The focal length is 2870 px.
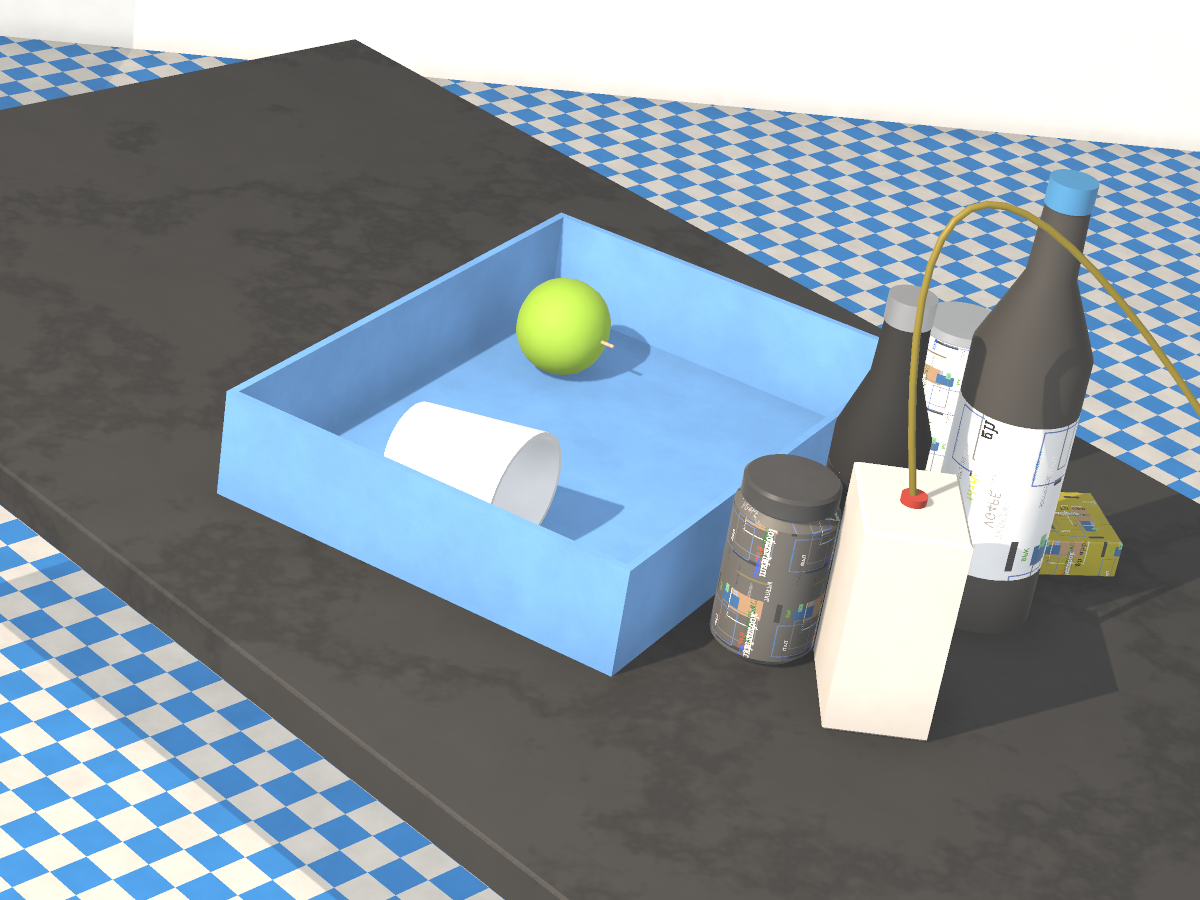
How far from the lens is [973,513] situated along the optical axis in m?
1.799

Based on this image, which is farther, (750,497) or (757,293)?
(757,293)

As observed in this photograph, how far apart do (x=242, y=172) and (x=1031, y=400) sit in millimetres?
786

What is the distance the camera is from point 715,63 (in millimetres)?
4653

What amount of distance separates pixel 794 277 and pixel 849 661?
2493 millimetres

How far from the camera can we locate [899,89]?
4.711 meters

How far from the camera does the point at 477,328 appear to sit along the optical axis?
2065 mm

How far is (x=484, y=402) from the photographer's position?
2.002m

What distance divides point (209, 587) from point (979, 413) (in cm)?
48.4

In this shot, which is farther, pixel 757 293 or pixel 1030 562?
pixel 757 293

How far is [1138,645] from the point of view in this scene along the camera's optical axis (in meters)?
1.851

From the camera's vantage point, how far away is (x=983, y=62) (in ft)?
15.429

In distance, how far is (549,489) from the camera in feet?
6.057

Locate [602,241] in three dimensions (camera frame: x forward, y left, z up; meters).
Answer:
(2.108, -0.002, 0.153)

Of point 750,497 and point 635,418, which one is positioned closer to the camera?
point 750,497

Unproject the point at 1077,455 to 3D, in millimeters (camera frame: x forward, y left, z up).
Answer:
(2071, -344, -4)

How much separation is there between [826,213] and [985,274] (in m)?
0.271

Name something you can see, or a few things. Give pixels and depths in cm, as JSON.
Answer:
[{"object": "bottle", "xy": [1022, 414], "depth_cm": 176.0}, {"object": "jar", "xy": [777, 559], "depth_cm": 172.3}]
